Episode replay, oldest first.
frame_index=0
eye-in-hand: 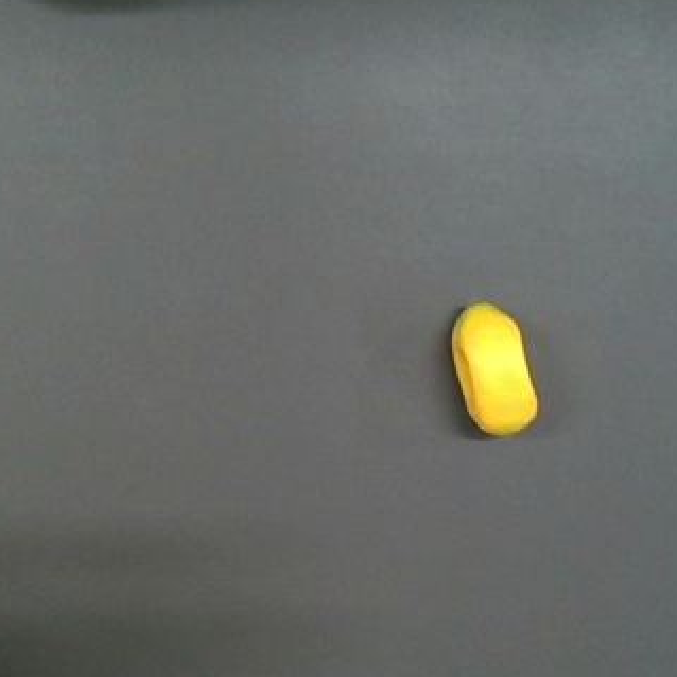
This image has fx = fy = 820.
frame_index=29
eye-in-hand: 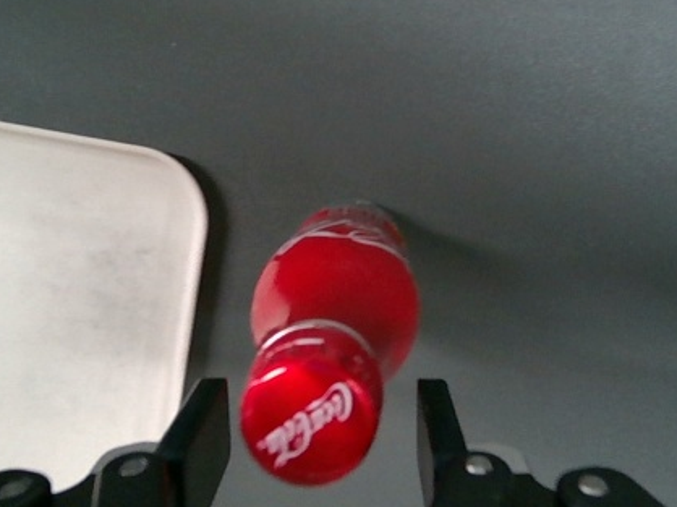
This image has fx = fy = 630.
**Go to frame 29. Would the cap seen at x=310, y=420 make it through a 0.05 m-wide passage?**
Yes

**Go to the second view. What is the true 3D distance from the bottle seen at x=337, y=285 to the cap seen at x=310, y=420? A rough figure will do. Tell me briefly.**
Close to 0.05 m.

